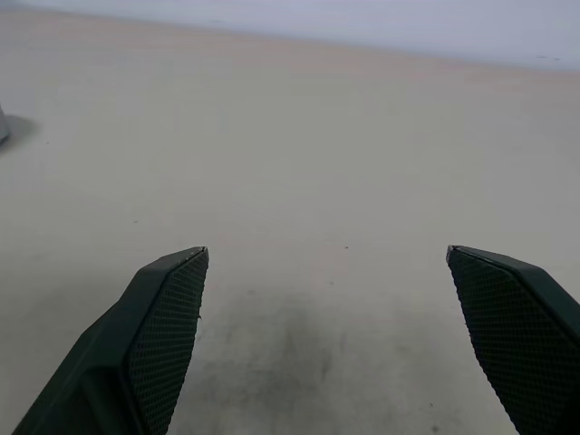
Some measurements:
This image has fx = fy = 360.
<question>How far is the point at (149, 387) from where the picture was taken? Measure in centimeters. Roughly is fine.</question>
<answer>6 cm.</answer>
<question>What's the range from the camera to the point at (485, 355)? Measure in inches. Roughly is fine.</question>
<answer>The camera is 3 in from the point at (485, 355).</answer>
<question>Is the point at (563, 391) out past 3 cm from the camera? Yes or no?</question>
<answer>yes</answer>
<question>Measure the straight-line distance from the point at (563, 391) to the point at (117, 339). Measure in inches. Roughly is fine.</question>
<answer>Estimated: 3 in.</answer>
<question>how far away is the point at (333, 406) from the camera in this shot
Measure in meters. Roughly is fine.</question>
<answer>That's 0.12 m.</answer>
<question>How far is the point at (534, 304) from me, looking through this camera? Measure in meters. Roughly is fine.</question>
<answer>The point at (534, 304) sits about 0.07 m away.</answer>
